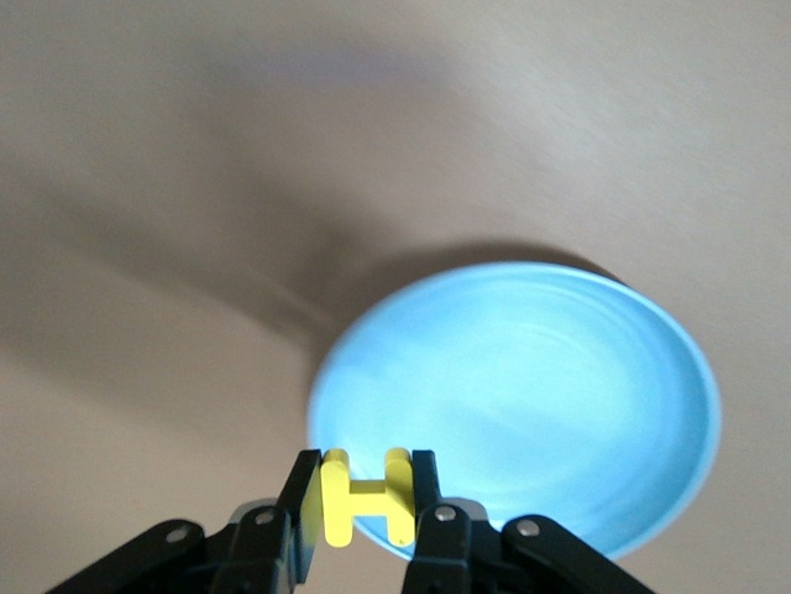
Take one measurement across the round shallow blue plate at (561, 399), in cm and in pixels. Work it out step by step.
True size ≈ 18.9 cm
Edge pixels: (347, 331), (713, 459)
Apparent size = √((713 − 347)² + (459 − 331)²) = 388 px
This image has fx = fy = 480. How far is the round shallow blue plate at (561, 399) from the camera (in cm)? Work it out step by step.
Depth = focal length × true size / apparent size = 480 × 18.9 / 388 = 23.4 cm
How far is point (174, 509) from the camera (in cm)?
30.7
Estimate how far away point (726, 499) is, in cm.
27.1
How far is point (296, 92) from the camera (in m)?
0.199
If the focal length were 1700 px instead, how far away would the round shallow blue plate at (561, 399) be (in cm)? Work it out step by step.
Depth = focal length × true size / apparent size = 1700 × 18.9 / 388 = 82.8 cm
